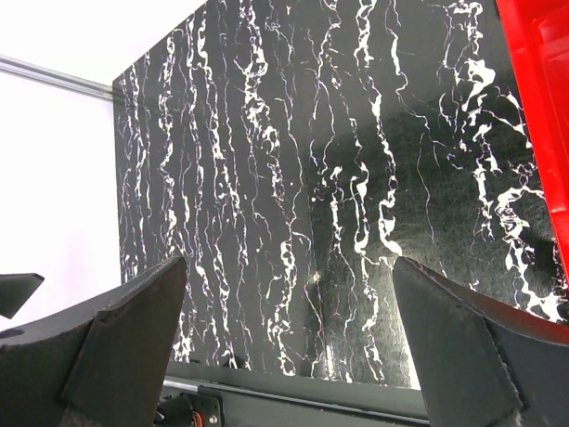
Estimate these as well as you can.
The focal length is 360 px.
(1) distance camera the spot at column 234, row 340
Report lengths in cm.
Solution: 62.9
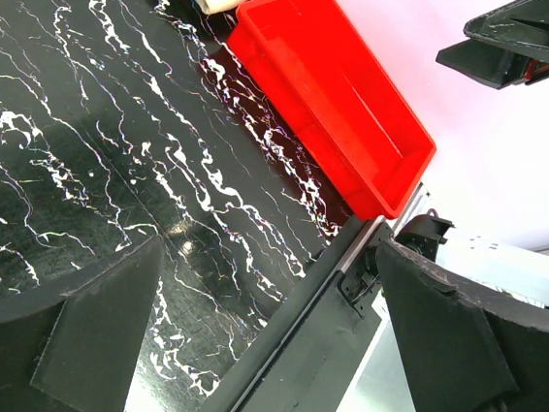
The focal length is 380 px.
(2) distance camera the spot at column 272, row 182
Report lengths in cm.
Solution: 60.9
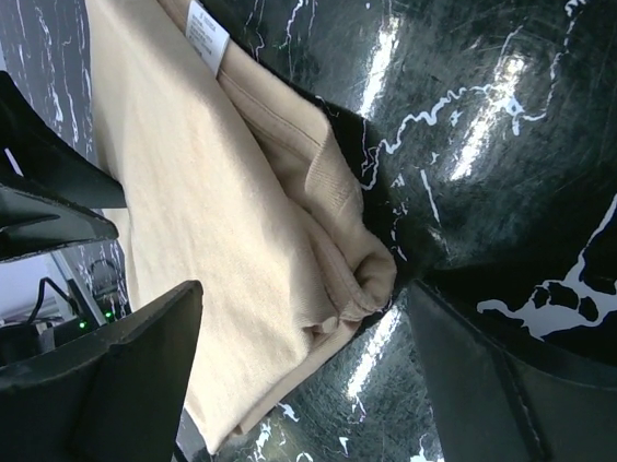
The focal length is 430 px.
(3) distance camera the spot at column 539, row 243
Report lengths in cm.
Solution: 11.4
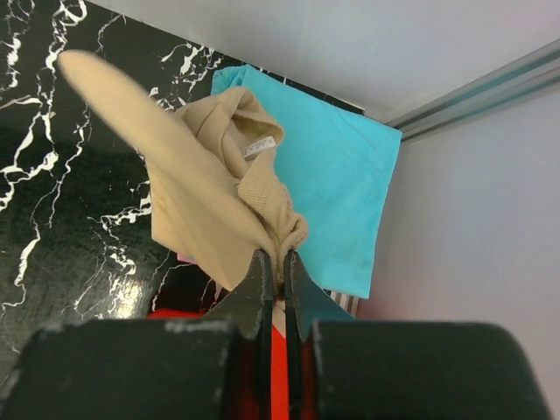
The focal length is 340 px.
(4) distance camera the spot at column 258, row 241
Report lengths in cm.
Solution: 14.4
